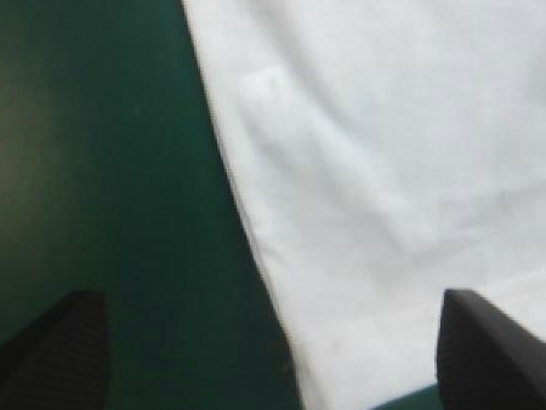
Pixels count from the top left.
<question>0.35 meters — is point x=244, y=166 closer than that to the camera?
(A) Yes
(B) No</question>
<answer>A</answer>
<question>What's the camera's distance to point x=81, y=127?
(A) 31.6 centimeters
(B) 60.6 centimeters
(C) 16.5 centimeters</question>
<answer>C</answer>
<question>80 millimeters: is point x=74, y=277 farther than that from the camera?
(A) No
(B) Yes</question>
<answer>B</answer>
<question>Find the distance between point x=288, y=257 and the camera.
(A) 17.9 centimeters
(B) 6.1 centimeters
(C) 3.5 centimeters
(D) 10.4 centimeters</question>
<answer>A</answer>
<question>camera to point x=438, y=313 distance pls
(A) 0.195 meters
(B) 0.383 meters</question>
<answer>A</answer>
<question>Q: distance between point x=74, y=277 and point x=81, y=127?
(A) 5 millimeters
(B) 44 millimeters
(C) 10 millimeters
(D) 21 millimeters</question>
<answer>B</answer>
